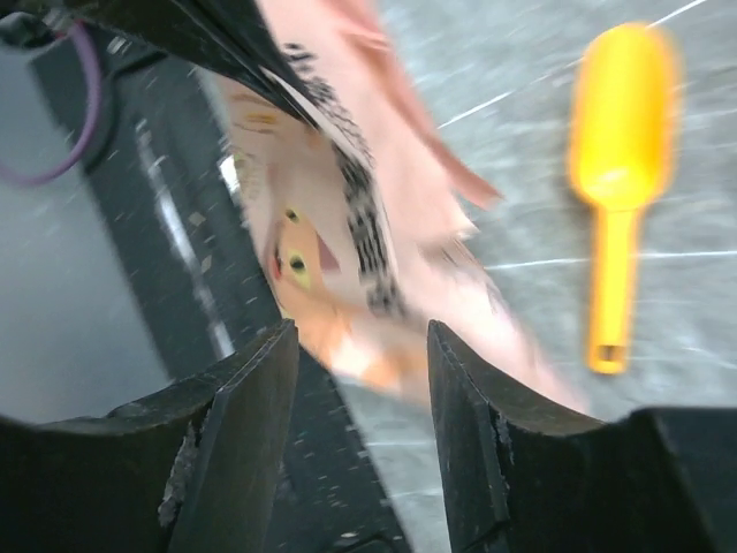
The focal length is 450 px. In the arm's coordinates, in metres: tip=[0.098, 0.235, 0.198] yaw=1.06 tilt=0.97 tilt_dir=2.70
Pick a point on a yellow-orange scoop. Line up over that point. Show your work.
Yellow-orange scoop: at (625, 100)
Where the gripper would land: (399, 323)
Error right in the picture ≈ 0.155 m
Error up in the picture ≈ 0.149 m
Picture right, in the arm's axes = (cos(yaw), sin(yaw)) = (cos(1.06), sin(1.06)) = (0.489, 0.872)
Picture up, in the arm's axes = (-sin(yaw), cos(yaw)) = (-0.872, 0.489)
Move = error right · picture right + error up · picture up = 0.155 · (0.489, 0.872) + 0.149 · (-0.872, 0.489) = (-0.054, 0.208) m
Target = tip + move = (0.098, 0.235) + (-0.054, 0.208) = (0.044, 0.443) m
Length of the move = √((-0.054)² + 0.208²) = 0.215 m
Lined up before the move (within 0.02 m)? 0.215 ≥ 0.02, so no
